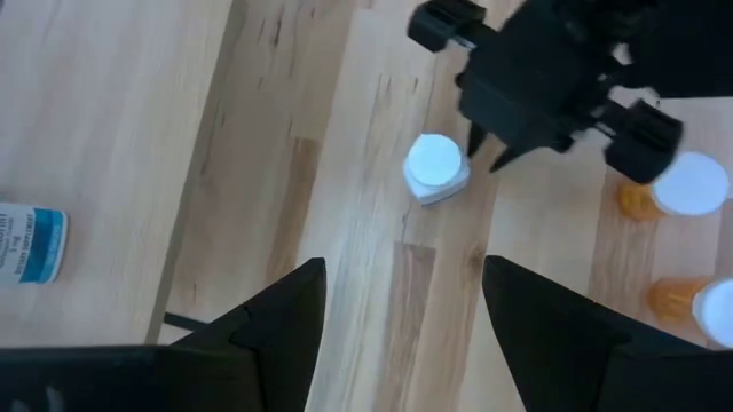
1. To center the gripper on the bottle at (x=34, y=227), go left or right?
left
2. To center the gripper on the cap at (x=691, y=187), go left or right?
right
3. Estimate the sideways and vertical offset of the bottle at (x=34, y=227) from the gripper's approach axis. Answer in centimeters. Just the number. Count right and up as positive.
-21.5, -3.0
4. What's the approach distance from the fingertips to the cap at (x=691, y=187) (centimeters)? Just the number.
14.7
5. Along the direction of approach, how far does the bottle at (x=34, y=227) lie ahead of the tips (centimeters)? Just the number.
10.9
